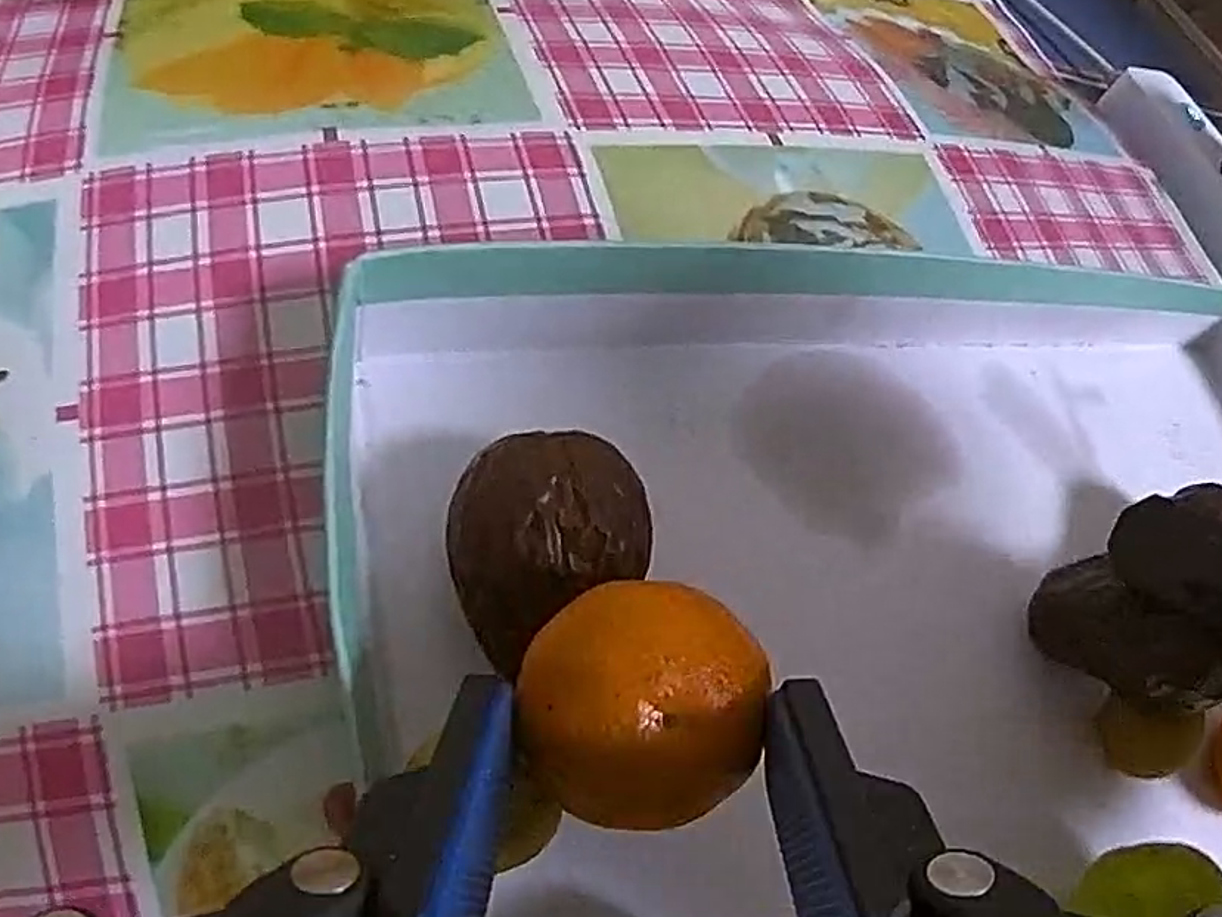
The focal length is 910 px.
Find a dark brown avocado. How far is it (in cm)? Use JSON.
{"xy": [543, 532], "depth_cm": 14.0}
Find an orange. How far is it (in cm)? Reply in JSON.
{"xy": [647, 705], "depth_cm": 11.1}
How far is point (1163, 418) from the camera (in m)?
0.25
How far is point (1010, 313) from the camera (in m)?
0.23
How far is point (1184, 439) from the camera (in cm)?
24.8
